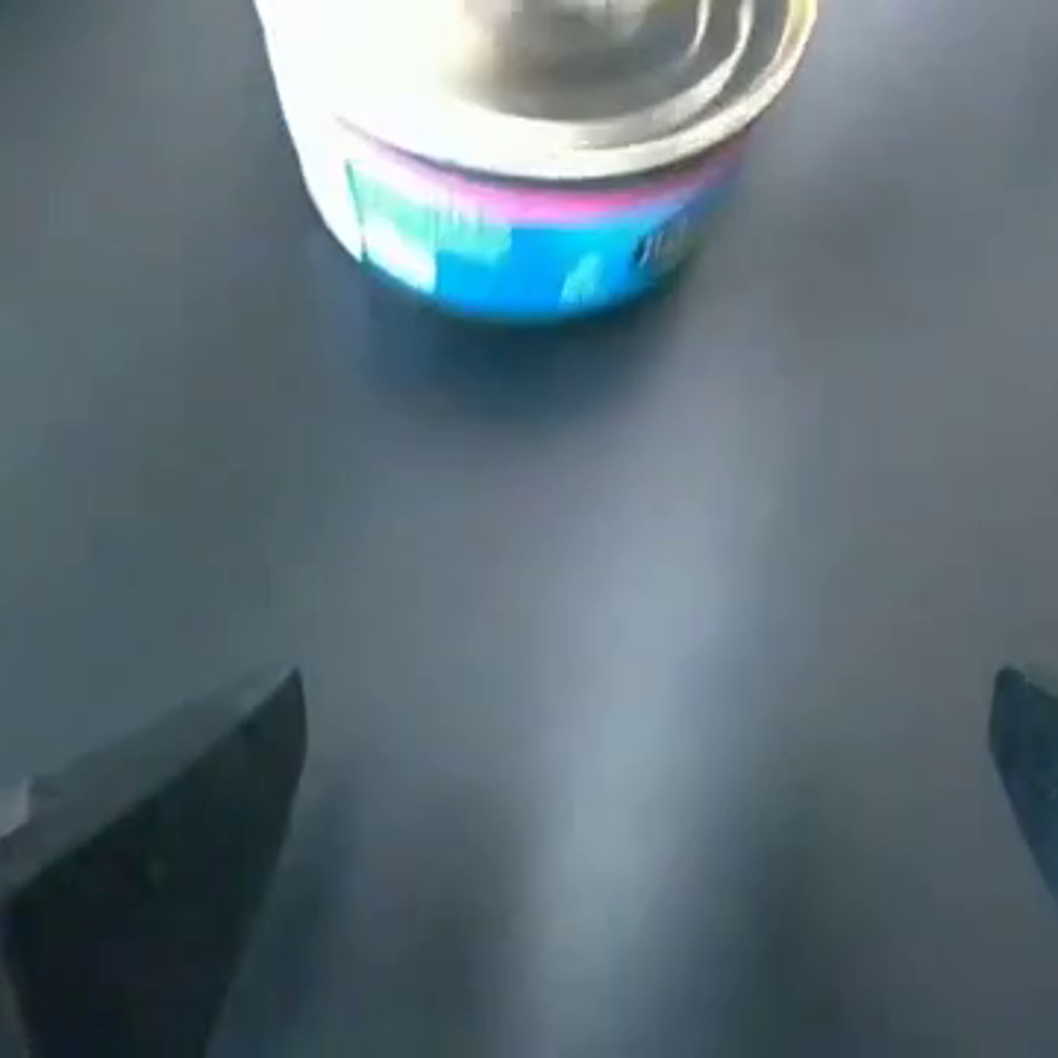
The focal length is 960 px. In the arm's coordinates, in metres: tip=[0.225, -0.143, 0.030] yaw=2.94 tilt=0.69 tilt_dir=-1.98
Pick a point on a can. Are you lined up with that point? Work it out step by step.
Can: pixel (521, 127)
Going straight down, the gripper lands at: (590, 743)
Gap right in the image ~ -0.017 m
Gap up in the image ~ 0.076 m
Image right, in the arm's axes = (cos(yaw), sin(yaw)) = (cos(2.94), sin(2.94)) = (-0.980, 0.200)
Image up, in the arm's axes = (-sin(yaw), cos(yaw)) = (-0.200, -0.980)
Move = gap right * image right + gap up * image up = -0.017 * (-0.980, 0.200) + 0.076 * (-0.200, -0.980) = (0.001, -0.078) m
New position = tip + move = (0.225, -0.143) + (0.001, -0.078) = (0.226, -0.221) m
Length of the move = sqrt(0.001**2 + (-0.078)**2) = 0.078 m
Lined up (within 0.02 m)? 0.078 >= 0.02, so no
